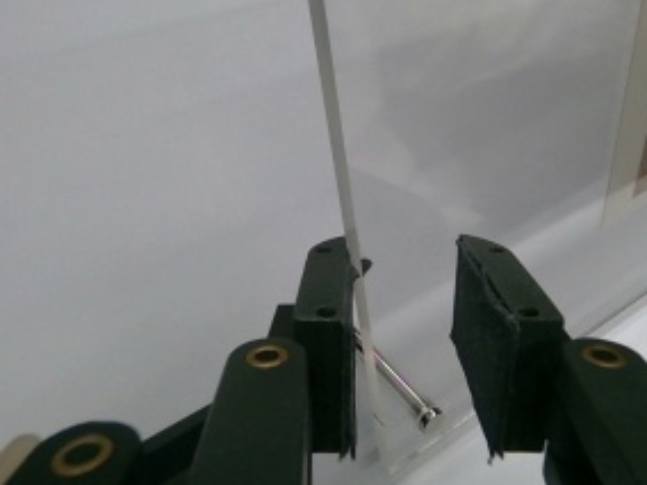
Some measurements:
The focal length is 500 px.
[INFO] nearer to lens (point [110, 253] / point [94, 406]): point [94, 406]
[INFO] straight-line distance point [30, 399] to point [520, 395]: 6 in
[INFO] point [85, 46] range from camera: 11 in
